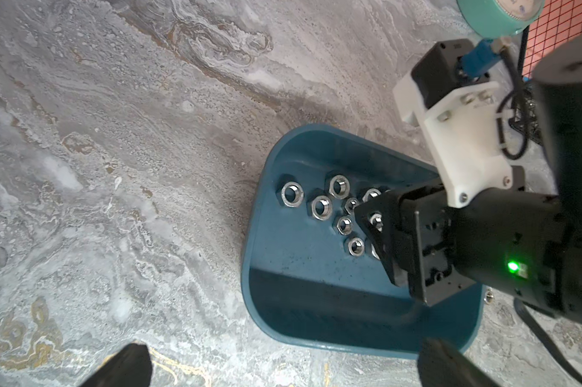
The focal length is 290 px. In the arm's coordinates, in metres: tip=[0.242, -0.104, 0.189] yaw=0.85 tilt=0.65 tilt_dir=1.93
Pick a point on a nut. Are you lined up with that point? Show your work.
Nut: pixel (291, 194)
Spot straight below the gripper: (219, 266)
Error right in the image ≈ 0.069 m
Error up in the image ≈ 0.064 m
Image right, in the arm's axes = (cos(yaw), sin(yaw)) = (cos(0.85), sin(0.85)) = (0.660, 0.751)
Image up, in the arm's axes = (-sin(yaw), cos(yaw)) = (-0.751, 0.660)
Move = error right × image right + error up × image up = 0.069 × (0.660, 0.751) + 0.064 × (-0.751, 0.660) = (-0.003, 0.094) m
Target = tip + move = (0.242, -0.104) + (-0.003, 0.094) = (0.239, -0.010) m
Distance to move = √((-0.003)² + 0.094²) = 0.094 m
Lined up (within 0.02 m)? 0.094 ≥ 0.02, so no
